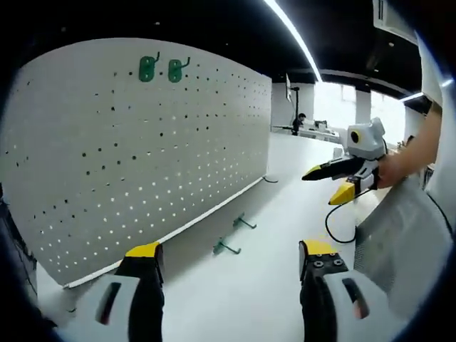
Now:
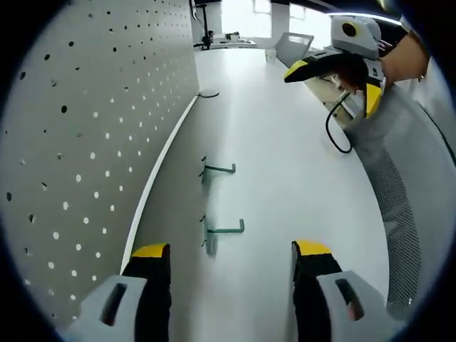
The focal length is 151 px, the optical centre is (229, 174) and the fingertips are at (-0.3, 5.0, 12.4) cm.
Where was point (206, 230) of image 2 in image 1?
[219, 243]
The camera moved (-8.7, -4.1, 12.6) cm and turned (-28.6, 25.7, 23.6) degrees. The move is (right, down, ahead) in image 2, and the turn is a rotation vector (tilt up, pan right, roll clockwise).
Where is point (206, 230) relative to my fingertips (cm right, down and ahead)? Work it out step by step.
Match in image 1: (219, 243)
Lens distortion: too large to triangulate
Estimated depth ~ 14.3 cm
Right of the camera ~ -2.3 cm
Down from the camera ~ 5.7 cm
Offset = (right, down, depth) - fingertips = (-2.3, 5.7, 14.3) - (-0.3, 5.0, 12.4) = (-2.0, 0.7, 1.9) cm
Between the fingers? no
